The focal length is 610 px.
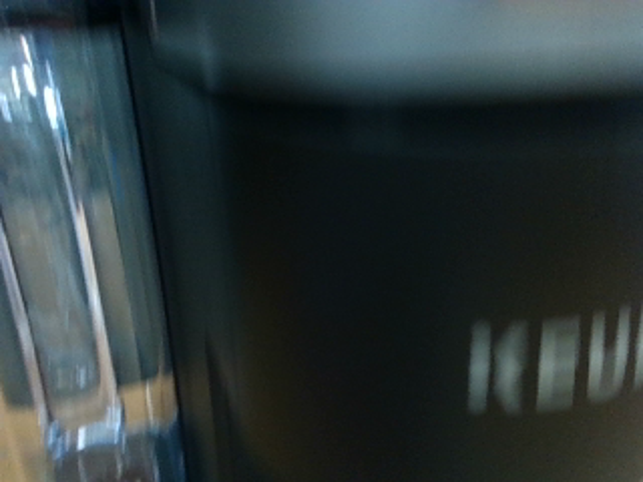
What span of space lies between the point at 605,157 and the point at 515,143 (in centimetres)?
1.5

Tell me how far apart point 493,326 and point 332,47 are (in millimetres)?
52

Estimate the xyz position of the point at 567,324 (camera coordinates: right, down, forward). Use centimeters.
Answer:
(4.0, 1.4, 10.4)

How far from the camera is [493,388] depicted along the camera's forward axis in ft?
0.35

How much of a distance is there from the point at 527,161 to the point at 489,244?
0.55 inches

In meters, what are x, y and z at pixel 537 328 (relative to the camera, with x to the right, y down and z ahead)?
(0.034, 0.015, 0.104)

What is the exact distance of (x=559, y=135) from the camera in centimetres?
9.3

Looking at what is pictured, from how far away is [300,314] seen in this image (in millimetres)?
119

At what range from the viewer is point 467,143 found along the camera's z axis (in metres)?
0.09

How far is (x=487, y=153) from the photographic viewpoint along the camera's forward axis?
93 mm

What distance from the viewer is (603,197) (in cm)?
9.7

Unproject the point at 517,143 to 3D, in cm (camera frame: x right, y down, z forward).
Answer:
(2.8, -1.5, 9.3)

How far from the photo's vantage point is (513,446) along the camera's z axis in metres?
0.11

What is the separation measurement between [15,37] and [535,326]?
0.585 ft

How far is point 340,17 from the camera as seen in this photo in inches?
3.61

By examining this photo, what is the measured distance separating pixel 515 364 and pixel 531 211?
0.03 m

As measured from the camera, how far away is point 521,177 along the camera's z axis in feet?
0.31

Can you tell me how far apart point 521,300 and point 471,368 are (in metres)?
0.01
